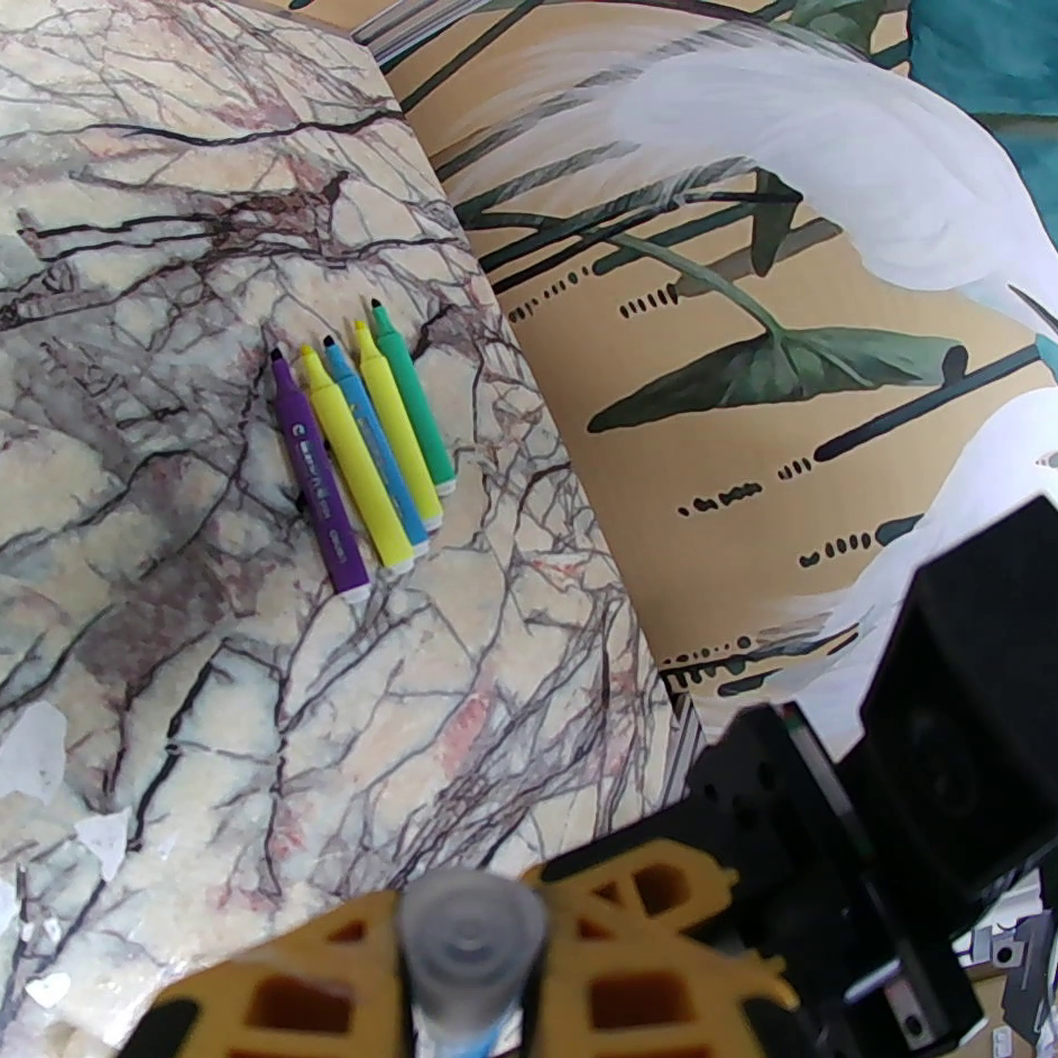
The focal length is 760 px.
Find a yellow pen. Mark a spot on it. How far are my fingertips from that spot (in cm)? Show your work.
Where the fingertips would meet: pixel (430, 897), depth: about 9.2 cm
Yellow pen: pixel (333, 413), depth: about 35.4 cm
Ahead = object depth - fingertip depth = 35.4 - 9.2 = 26.2 cm
Right of the fingertips: about -6.0 cm
Down from the fingertips: about -11.2 cm
Distance = sqrt(ahead^2 + right^2 + down^2) = sqrt(26.2^2 + (-6.0)^2 + (-11.2)^2) = 29.1 cm
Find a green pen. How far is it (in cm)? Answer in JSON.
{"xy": [393, 345], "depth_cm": 41.6}
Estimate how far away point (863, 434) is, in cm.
58.9
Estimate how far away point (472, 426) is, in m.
0.500
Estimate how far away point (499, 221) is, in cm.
63.8
